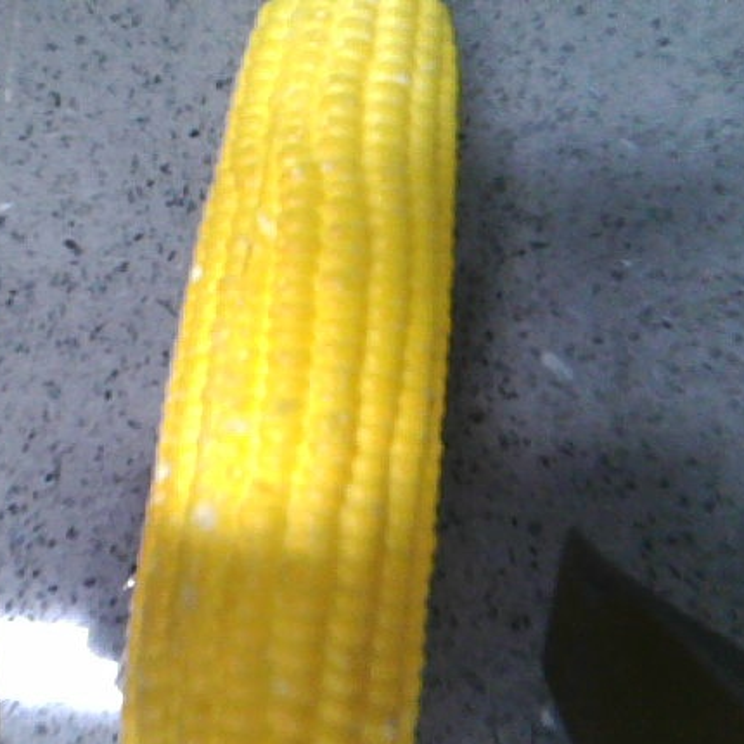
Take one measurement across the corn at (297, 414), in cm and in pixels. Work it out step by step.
Physical size ≈ 4.7 cm
Endpoints: (167, 402), (438, 428)
Size in the image = √((438 − 167)² + (428 − 402)²) = 272 px
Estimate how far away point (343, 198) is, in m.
0.14
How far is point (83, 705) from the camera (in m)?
0.18
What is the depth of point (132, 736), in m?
0.14
